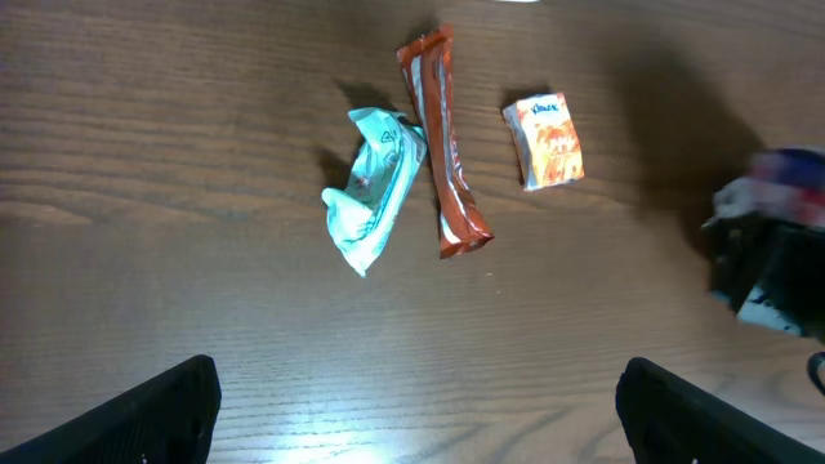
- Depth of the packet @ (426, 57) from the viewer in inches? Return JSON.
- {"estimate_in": 12.4}
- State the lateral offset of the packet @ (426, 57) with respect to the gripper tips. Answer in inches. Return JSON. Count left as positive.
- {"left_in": -0.3}
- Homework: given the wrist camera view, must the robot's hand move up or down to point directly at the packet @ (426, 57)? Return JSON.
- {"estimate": "up"}
